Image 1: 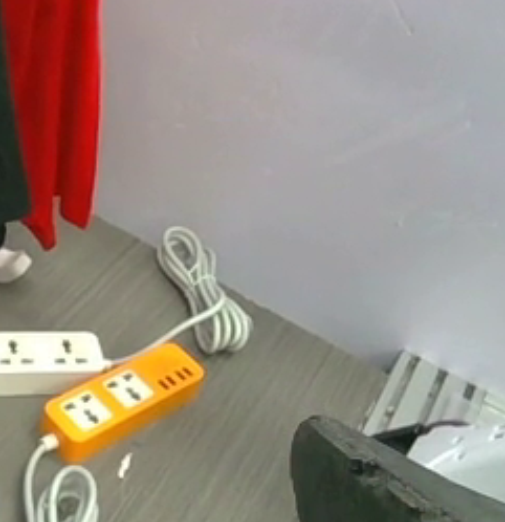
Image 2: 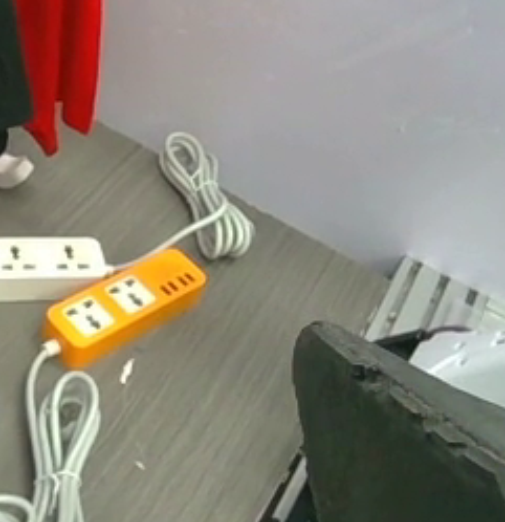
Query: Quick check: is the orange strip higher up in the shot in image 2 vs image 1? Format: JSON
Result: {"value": "yes"}
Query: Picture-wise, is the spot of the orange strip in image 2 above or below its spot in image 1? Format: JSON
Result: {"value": "above"}
